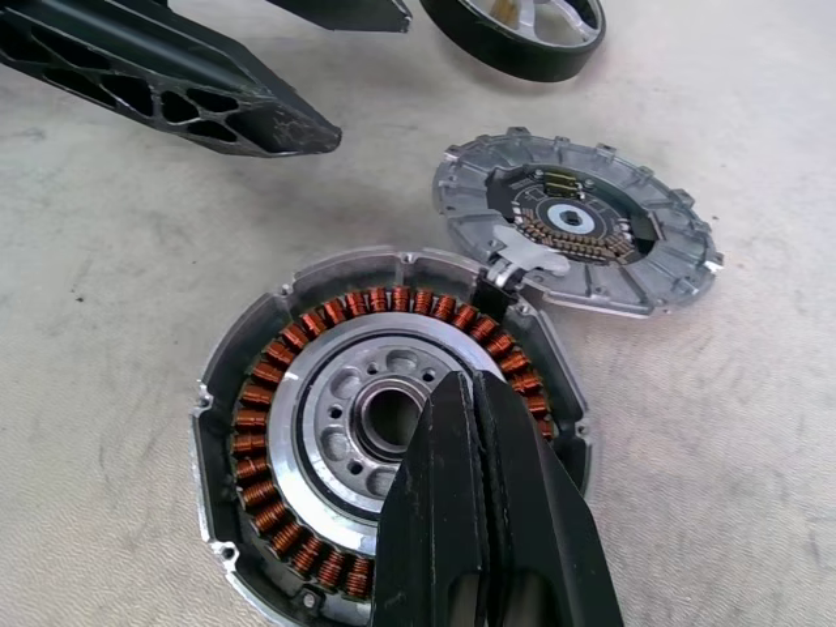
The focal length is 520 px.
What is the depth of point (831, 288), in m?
0.172
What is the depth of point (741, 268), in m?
0.174
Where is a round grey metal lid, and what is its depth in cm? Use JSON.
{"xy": [562, 216], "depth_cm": 16.4}
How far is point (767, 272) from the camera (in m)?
0.174
